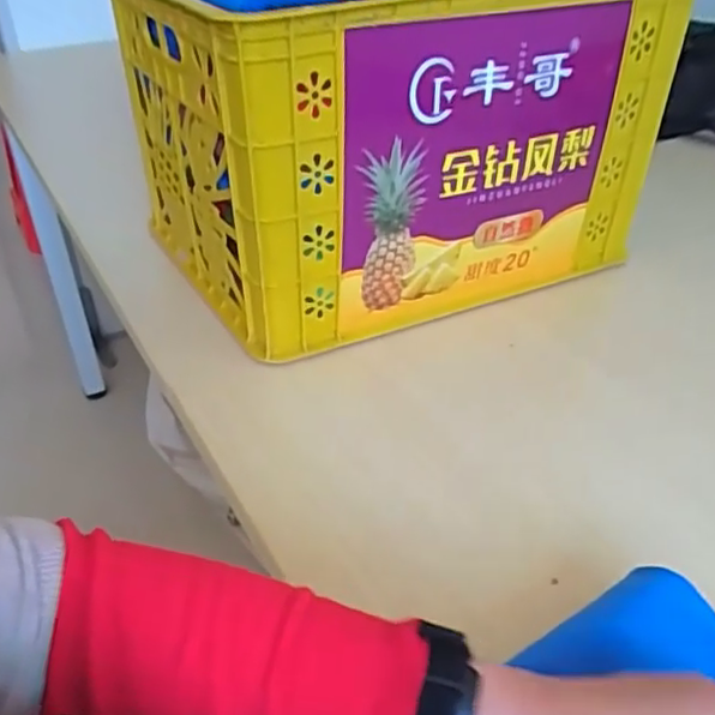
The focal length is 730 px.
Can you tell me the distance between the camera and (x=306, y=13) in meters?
0.56

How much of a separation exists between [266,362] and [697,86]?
106.6cm

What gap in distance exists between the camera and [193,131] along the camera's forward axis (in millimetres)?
712

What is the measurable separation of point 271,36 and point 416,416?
313mm

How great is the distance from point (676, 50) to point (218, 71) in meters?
0.49

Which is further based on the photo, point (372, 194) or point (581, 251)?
point (581, 251)

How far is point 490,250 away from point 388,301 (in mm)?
124

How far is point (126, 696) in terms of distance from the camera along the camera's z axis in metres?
0.30

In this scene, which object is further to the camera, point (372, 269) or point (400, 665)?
point (372, 269)

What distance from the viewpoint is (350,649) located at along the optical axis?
304 millimetres

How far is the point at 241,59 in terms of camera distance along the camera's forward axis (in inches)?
22.39

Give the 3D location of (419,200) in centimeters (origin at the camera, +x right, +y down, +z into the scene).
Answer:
(5.5, -13.8, 69.6)

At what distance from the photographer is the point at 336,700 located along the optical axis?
291 millimetres

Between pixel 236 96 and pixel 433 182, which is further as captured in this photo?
pixel 433 182

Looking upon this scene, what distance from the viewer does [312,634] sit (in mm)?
310

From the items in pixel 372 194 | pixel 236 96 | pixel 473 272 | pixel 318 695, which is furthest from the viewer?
pixel 473 272

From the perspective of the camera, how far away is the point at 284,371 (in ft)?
2.26

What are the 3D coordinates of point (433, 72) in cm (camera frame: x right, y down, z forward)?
(6.1, -23.1, 64.7)

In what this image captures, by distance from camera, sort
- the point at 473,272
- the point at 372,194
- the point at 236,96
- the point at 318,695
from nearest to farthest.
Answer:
the point at 318,695 < the point at 236,96 < the point at 372,194 < the point at 473,272

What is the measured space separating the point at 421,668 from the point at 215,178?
1.710ft

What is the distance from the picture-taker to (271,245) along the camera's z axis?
0.65 meters

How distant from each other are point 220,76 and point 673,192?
0.89 metres

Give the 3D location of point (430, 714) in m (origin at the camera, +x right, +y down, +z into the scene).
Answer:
(0.029, 0.144, 0.281)
